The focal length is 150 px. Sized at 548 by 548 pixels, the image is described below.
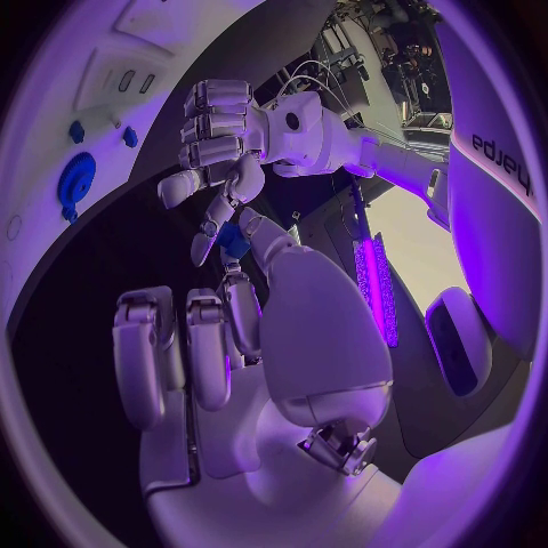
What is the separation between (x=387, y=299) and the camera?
48.0cm

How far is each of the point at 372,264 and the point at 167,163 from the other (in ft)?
2.601

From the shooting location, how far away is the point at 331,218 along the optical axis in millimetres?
2387

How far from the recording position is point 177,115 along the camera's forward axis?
224mm

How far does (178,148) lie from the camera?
0.368 meters

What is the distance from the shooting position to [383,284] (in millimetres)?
500

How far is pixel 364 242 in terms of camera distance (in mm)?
569

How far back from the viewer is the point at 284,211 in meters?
2.920

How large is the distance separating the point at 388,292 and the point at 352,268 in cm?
130.8

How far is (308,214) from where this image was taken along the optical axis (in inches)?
115.22

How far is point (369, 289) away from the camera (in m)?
0.527

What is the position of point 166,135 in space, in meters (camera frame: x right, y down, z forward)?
(-0.232, -0.251, 0.248)

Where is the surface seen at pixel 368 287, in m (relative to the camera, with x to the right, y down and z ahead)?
(0.389, 0.041, 0.531)

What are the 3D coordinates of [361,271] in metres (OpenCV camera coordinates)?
(0.373, -0.009, 0.558)
